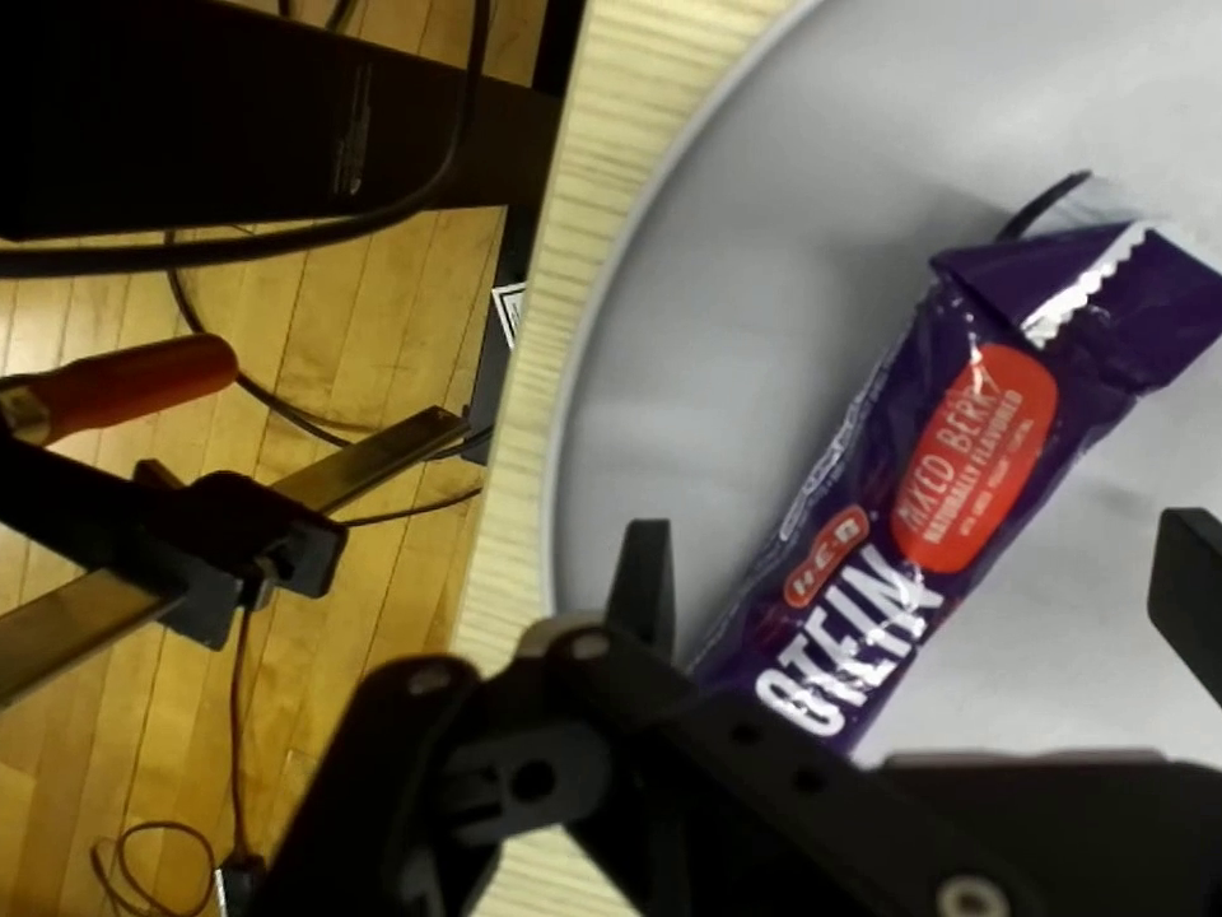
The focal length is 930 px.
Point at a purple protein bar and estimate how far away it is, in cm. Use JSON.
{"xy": [1068, 316], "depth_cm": 14.3}
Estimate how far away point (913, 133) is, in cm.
16.6
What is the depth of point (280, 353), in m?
0.97
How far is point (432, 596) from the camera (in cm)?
105.6
